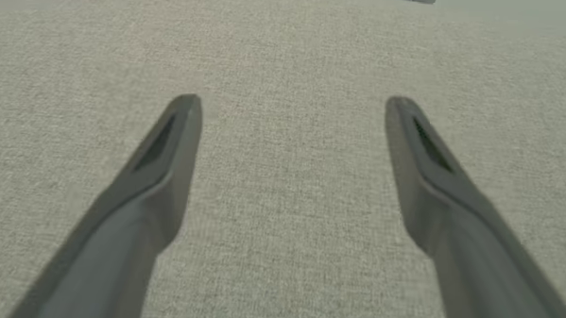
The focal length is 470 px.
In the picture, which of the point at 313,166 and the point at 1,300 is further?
the point at 313,166

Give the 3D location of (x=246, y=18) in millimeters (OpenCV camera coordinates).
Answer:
(-29, -114, 361)

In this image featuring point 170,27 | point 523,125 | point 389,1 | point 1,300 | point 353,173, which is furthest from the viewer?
point 389,1

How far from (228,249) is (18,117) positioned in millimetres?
149

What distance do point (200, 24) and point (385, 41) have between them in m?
0.146

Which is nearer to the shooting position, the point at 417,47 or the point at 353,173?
the point at 353,173

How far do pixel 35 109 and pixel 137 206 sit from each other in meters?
0.226

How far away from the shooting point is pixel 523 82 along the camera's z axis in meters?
0.327

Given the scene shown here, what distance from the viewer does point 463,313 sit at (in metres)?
0.073

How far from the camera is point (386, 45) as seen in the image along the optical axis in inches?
13.68

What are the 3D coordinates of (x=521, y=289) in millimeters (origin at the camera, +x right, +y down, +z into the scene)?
(33, 18, 68)

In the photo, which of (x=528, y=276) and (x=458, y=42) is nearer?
(x=528, y=276)

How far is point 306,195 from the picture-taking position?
23.5 centimetres

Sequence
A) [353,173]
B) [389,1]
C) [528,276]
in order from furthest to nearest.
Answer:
[389,1] > [353,173] > [528,276]

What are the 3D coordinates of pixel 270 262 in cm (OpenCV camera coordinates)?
(-0.5, 4.4, 21.0)

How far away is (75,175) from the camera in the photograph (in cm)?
23.2

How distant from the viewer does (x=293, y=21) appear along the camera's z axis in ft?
1.191

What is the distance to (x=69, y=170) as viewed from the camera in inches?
9.21

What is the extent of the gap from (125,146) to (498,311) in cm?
21.5

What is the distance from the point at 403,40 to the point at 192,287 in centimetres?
25.5

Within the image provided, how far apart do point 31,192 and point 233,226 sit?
99mm

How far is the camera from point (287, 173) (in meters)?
0.244

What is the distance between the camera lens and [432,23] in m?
0.390
